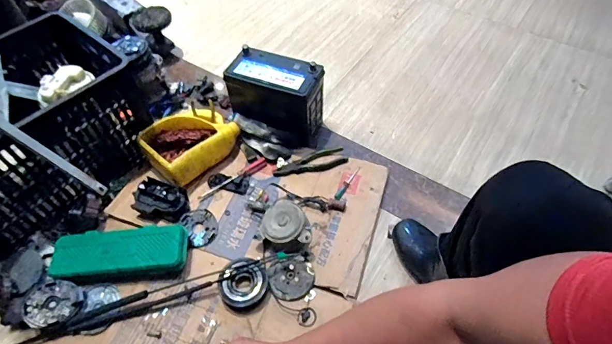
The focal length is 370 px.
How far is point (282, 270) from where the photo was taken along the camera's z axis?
2.691 feet

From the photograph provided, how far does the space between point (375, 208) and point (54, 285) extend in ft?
2.369

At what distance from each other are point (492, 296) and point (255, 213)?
0.642 metres

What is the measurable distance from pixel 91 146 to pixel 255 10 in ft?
2.910

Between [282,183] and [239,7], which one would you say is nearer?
[282,183]

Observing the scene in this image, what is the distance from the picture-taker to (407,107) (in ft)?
3.866

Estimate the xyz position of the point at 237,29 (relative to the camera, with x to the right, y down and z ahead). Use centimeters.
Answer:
(-27.7, -58.0, 151.7)

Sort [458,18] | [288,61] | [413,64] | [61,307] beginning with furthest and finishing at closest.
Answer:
1. [458,18]
2. [413,64]
3. [288,61]
4. [61,307]

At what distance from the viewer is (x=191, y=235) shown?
87.5 cm

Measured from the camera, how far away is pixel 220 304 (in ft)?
2.597

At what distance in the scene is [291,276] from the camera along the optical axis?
811mm

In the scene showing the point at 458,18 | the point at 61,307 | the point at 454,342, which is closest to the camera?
the point at 454,342

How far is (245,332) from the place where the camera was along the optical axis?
29.80 inches

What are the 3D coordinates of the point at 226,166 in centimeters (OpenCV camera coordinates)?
(-21.5, -1.5, 101.4)

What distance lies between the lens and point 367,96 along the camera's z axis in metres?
1.197

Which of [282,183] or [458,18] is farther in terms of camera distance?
[458,18]

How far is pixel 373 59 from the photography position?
1.340 meters

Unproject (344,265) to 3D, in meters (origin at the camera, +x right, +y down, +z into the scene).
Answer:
(0.086, 0.208, 0.827)

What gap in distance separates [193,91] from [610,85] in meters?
1.387

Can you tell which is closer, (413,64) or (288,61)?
(288,61)

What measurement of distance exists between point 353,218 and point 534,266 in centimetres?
57.1

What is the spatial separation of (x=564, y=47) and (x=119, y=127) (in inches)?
59.01

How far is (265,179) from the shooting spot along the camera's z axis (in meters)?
0.985
